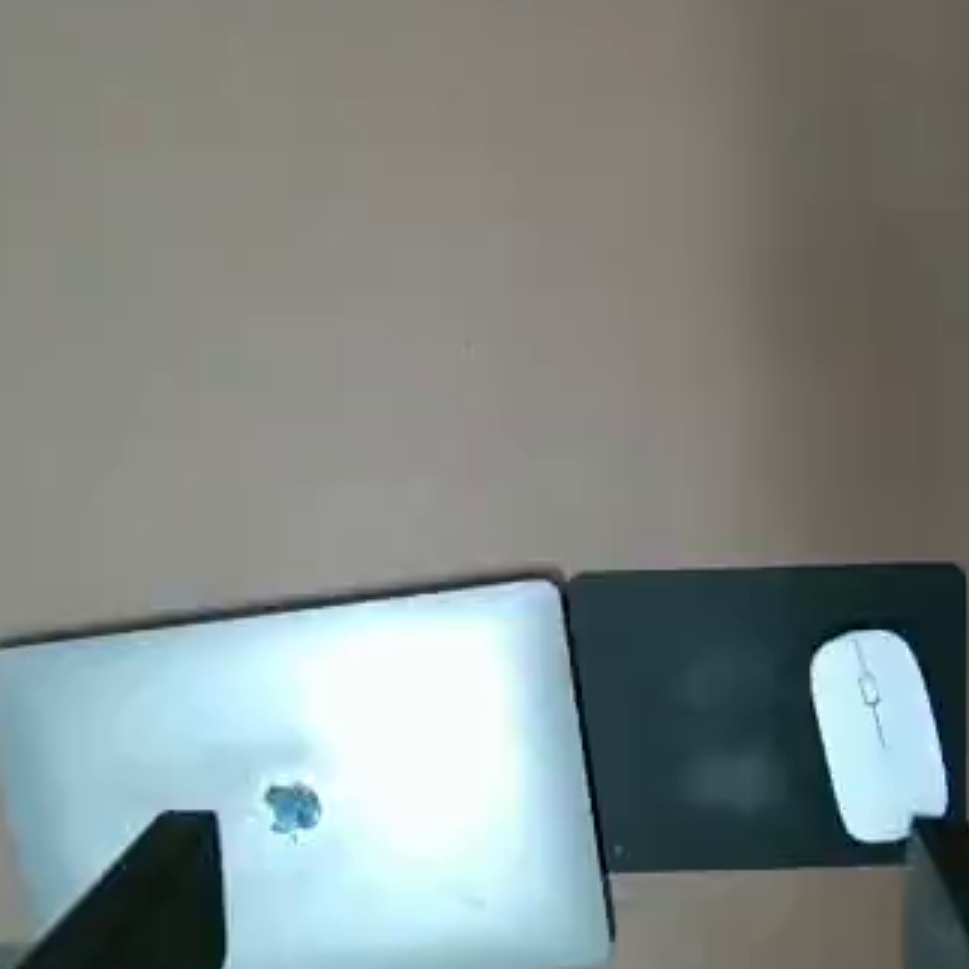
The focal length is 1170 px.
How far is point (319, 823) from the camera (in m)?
0.607
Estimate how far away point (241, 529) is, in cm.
60.2
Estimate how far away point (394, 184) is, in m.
0.586
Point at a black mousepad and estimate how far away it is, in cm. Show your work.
Location: (694, 661)
Opposite edges: (765, 571), (773, 868)
Span in the image = sqrt((773 - 765)^2 + (868 - 571)^2) = 297 px
Physical span ≈ 16.1 cm
Distance from the camera = focal length * physical span / span in the image = 1170 * 16.1 / 297 = 63.4 cm
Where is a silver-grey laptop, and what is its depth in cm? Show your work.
Location: (379, 751)
Opposite edges: (16, 840), (585, 770)
Span in the image = sqrt((585 - 16)^2 + (840 - 770)^2) = 573 px
Physical span ≈ 30.2 cm
Distance from the camera = focal length * physical span / span in the image = 1170 * 30.2 / 573 = 61.7 cm
